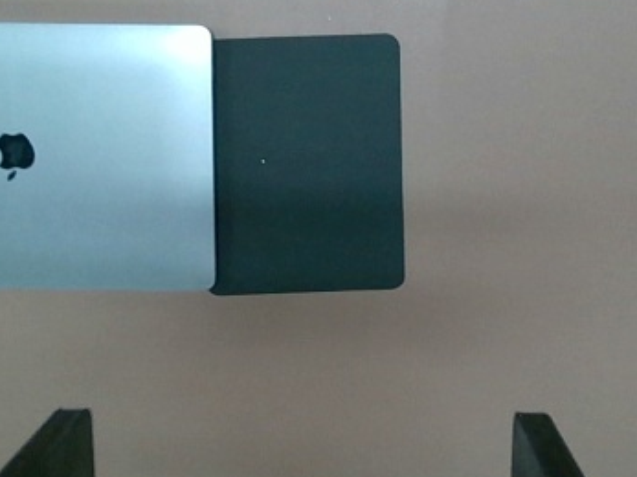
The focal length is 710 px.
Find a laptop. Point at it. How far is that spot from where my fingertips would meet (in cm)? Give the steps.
Where the fingertips would meet: pixel (304, 429), depth ≈ 16.4 cm
Laptop: pixel (35, 156), depth ≈ 55.0 cm
Ahead = object depth − fingertip depth = 55.0 − 16.4 = 38.6 cm
Right of the fingertips ≈ -23.3 cm
Down from the fingertips ≈ -6.5 cm
Straight-line distance = √(ahead² + right² + down²) = √(38.6² + (-23.3)² + (-6.5)²) = 45.6 cm
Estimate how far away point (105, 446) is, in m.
0.602
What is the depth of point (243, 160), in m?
0.565
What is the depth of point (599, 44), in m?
0.562
